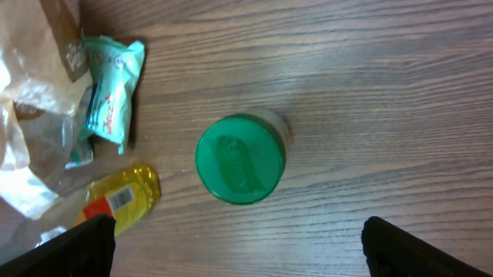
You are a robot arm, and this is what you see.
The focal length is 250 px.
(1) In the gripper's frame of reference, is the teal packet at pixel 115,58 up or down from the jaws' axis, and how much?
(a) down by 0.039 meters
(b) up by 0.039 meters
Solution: (b)
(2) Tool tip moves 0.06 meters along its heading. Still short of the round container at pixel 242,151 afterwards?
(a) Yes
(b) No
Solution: (a)
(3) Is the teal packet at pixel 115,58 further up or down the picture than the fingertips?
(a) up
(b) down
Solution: (a)
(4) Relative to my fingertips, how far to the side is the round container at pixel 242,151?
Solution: Left by 0.002 meters
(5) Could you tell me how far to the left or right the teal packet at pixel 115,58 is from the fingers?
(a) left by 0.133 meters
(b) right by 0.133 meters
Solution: (a)
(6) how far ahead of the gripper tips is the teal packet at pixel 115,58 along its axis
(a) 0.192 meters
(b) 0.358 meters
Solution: (a)
